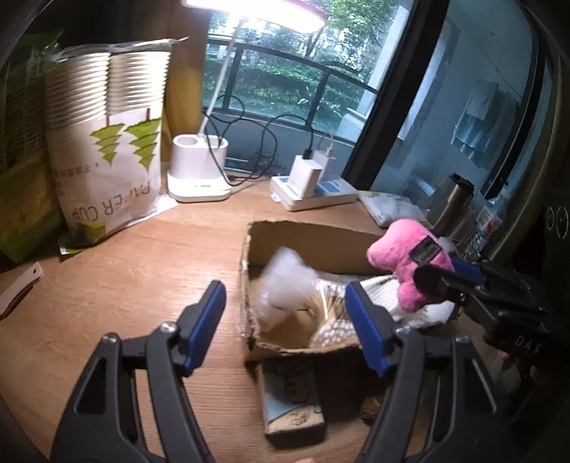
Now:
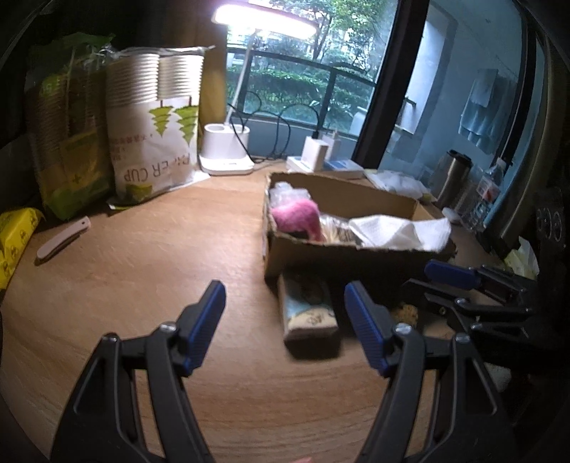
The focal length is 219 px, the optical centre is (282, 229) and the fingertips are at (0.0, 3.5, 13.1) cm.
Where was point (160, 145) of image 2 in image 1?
[110, 176]
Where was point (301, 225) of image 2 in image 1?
[288, 308]
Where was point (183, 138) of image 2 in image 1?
[140, 163]
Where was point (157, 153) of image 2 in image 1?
[107, 186]
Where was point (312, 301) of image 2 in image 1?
[296, 398]
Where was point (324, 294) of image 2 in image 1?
[310, 387]
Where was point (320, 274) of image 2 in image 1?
[306, 361]
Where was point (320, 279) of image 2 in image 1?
[307, 369]
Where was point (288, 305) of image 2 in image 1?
[268, 406]
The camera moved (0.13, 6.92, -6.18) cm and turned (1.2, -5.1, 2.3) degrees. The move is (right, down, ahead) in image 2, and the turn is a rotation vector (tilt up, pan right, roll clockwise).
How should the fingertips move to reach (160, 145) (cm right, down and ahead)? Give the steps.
Same point in image 1: (110, 176)
Lens distortion: too large to triangulate
Depth by eye ≈ 24.6 cm
Right of the camera ≈ -16.4 cm
Down from the camera ≈ -11.3 cm
Offset = (right, down, depth) − fingertips = (-16.4, -11.3, 24.6) − (0.0, 3.5, 13.1) = (-16.4, -14.8, 11.5) cm
If I closed now, would that point be between the fingertips? no
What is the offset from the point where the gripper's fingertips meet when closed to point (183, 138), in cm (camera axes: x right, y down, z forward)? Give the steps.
Same point in image 1: (140, 163)
Lens distortion: too large to triangulate
Depth by eye ≈ 27.4 cm
Right of the camera ≈ -14.3 cm
Down from the camera ≈ -13.2 cm
Offset = (right, down, depth) − fingertips = (-14.3, -13.2, 27.4) − (0.0, 3.5, 13.1) = (-14.3, -16.7, 14.3) cm
If I closed now, would that point be between the fingertips? no
